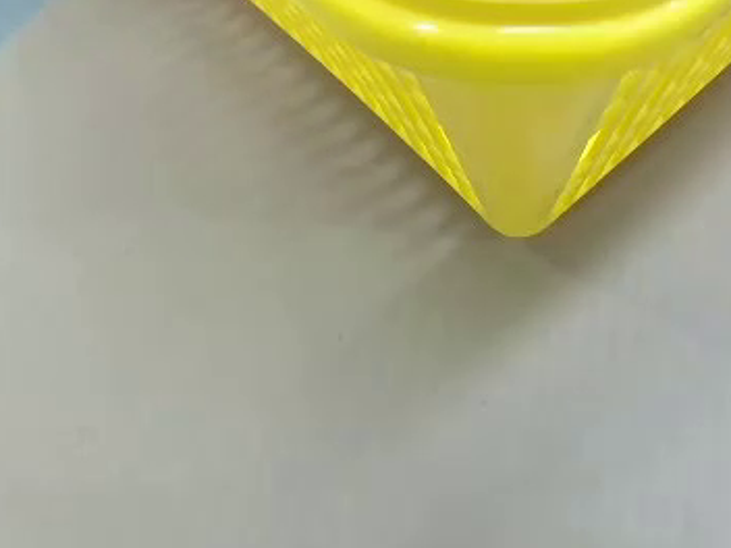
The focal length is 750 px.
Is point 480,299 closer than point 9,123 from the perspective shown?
Yes

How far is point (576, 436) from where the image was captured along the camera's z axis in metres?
0.231

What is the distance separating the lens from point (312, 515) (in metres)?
0.238

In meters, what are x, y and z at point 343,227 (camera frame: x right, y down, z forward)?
(-0.008, -0.016, 0.262)

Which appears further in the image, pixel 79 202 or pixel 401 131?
pixel 79 202

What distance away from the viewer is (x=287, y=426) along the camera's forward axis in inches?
9.73

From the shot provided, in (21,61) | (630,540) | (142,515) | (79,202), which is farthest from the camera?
(21,61)

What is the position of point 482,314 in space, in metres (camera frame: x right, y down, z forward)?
(0.039, 0.013, 0.246)

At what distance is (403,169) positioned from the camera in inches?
10.41

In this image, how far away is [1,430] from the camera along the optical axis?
0.265 metres

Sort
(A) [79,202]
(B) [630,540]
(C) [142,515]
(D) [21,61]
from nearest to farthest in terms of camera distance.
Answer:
(B) [630,540], (C) [142,515], (A) [79,202], (D) [21,61]

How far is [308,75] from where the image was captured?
0.922 ft

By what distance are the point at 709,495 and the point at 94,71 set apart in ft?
0.945

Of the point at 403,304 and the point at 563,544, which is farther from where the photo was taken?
the point at 403,304

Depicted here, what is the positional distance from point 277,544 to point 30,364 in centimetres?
12.0

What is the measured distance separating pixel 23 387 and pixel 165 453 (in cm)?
6.7

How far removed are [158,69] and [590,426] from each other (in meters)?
0.215

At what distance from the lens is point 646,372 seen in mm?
232

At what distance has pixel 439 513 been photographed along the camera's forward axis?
0.759 ft

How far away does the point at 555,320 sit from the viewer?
9.53 inches

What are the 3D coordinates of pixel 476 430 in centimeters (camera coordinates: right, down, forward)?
(3.6, 5.0, 23.7)

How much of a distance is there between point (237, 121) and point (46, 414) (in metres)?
0.132

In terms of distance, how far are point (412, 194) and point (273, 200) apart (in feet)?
0.164
